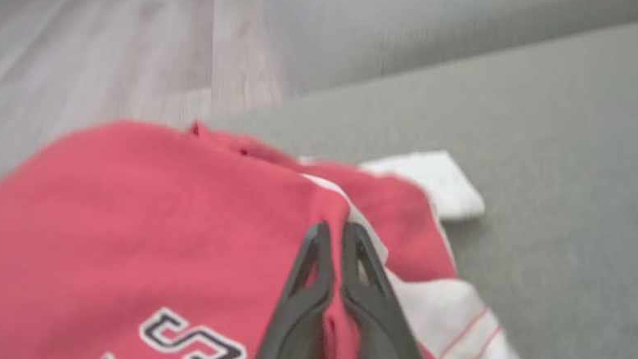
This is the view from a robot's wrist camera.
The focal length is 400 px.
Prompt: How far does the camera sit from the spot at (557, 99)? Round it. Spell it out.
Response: twenty-five centimetres

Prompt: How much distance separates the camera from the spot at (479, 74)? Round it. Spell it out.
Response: thirty centimetres

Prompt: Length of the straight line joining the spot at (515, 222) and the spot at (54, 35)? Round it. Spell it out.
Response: one hundred ninety centimetres

